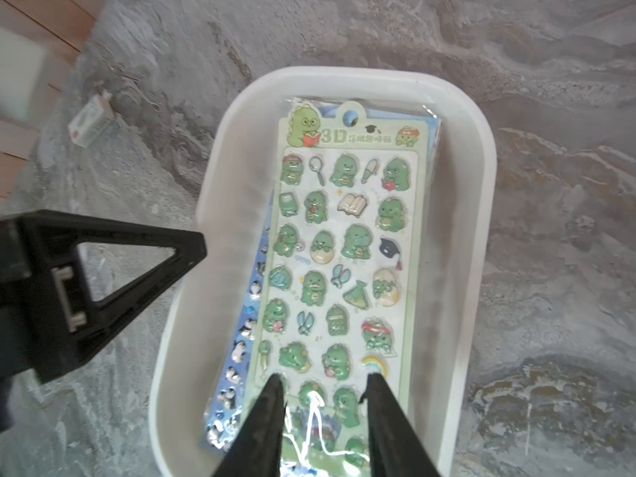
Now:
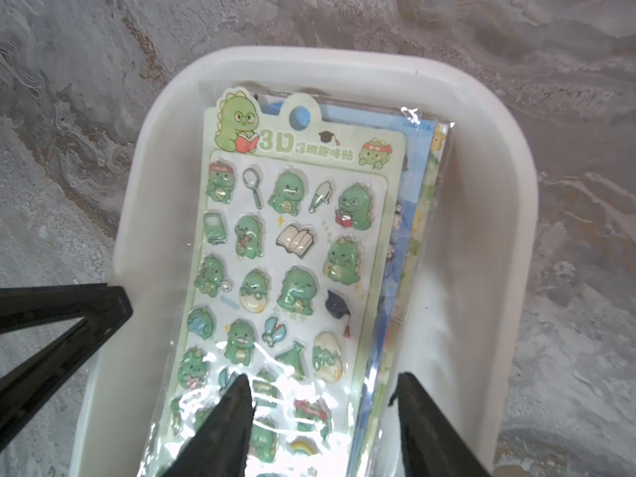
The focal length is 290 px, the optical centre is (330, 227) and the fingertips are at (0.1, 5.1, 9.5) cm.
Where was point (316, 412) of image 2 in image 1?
[380, 329]
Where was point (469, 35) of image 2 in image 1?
[498, 50]
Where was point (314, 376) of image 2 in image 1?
[376, 304]
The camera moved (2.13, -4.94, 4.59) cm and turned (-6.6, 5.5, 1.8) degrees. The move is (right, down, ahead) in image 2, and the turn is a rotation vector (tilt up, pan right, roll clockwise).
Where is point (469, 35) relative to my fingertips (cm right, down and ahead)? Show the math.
In image 1: (498, 50)
Lens distortion: small, but non-square pixels can throw off triangulation
Depth by eye ≈ 16.4 cm
Right of the camera ≈ 7.9 cm
Down from the camera ≈ -10.1 cm
From the fingertips = (right, down, depth) − fingertips = (7.9, -10.1, 16.4) − (0.1, 5.1, 9.5) = (7.8, -15.2, 6.9) cm
Between the fingers? no
